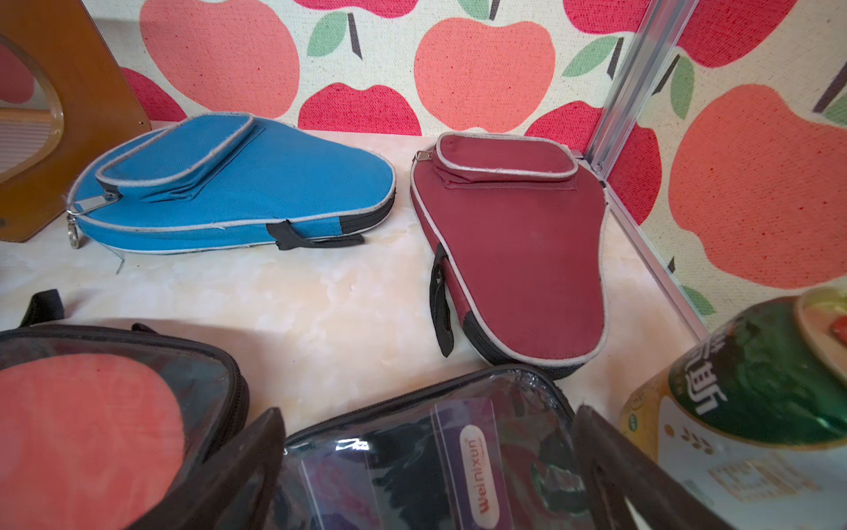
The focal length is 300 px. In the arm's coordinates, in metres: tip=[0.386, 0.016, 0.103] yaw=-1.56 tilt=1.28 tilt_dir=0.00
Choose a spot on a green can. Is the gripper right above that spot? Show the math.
Green can: at (736, 420)
Going straight down, the gripper lands at: (418, 469)
Gap right in the picture ~ 0.118 m
Gap up in the picture ~ 0.009 m
Picture right, in the arm's axes = (cos(yaw), sin(yaw)) = (cos(-1.56), sin(-1.56)) = (0.011, -1.000)
Picture up, in the arm's axes = (-sin(yaw), cos(yaw)) = (1.000, 0.011)
Move = gap right * picture right + gap up * picture up = 0.118 * (0.011, -1.000) + 0.009 * (1.000, 0.011) = (0.010, -0.118) m
New position = tip + move = (0.386, 0.016) + (0.010, -0.118) = (0.396, -0.102) m
Distance to move = sqrt(0.010**2 + (-0.118)**2) = 0.118 m
Lined up (within 0.02 m)? 0.118 >= 0.02, so no
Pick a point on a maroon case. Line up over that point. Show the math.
Maroon case: at (510, 206)
Going straight down, the gripper lands at: (418, 469)
Gap right in the picture ~ 0.077 m
Gap up in the picture ~ 0.189 m
Picture right, in the arm's axes = (cos(yaw), sin(yaw)) = (cos(-1.56), sin(-1.56)) = (0.011, -1.000)
Picture up, in the arm's axes = (-sin(yaw), cos(yaw)) = (1.000, 0.011)
Move = gap right * picture right + gap up * picture up = 0.077 * (0.011, -1.000) + 0.189 * (1.000, 0.011) = (0.190, -0.075) m
New position = tip + move = (0.386, 0.016) + (0.190, -0.075) = (0.576, -0.059) m
Distance to move = sqrt(0.190**2 + (-0.075)**2) = 0.204 m
Already lined up (within 0.02 m)? 0.204 >= 0.02, so no
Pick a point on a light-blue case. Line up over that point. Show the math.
Light-blue case: at (222, 181)
Going straight down, the gripper lands at: (418, 469)
Gap right in the picture ~ -0.177 m
Gap up in the picture ~ 0.191 m
Picture right, in the arm's axes = (cos(yaw), sin(yaw)) = (cos(-1.56), sin(-1.56)) = (0.011, -1.000)
Picture up, in the arm's axes = (-sin(yaw), cos(yaw)) = (1.000, 0.011)
Move = gap right * picture right + gap up * picture up = -0.177 * (0.011, -1.000) + 0.191 * (1.000, 0.011) = (0.189, 0.179) m
New position = tip + move = (0.386, 0.016) + (0.189, 0.179) = (0.575, 0.195) m
Distance to move = sqrt(0.189**2 + 0.179**2) = 0.260 m
Already lined up (within 0.02 m)? 0.260 >= 0.02, so no
